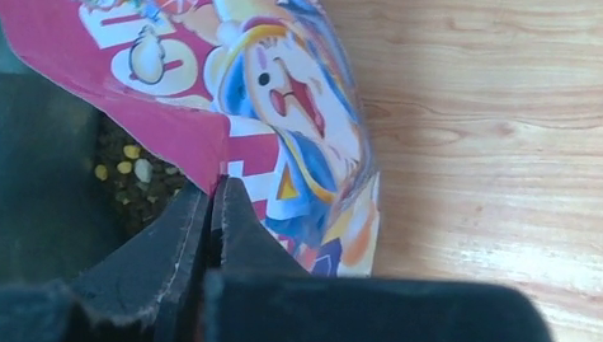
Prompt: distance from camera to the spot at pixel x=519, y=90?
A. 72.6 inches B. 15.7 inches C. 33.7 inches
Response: B. 15.7 inches

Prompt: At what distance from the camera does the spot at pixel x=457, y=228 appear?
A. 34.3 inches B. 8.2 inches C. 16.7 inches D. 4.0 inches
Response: C. 16.7 inches

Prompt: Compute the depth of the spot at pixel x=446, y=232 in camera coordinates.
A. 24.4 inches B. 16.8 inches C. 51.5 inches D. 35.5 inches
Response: B. 16.8 inches

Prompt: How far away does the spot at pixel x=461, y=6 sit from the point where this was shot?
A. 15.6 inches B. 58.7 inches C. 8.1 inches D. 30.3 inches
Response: A. 15.6 inches

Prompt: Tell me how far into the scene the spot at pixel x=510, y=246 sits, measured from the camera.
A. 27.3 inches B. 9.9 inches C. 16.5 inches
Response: C. 16.5 inches

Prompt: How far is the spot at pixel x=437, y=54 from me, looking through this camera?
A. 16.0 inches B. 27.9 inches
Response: A. 16.0 inches

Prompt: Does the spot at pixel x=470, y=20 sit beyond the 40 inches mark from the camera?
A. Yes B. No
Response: B. No

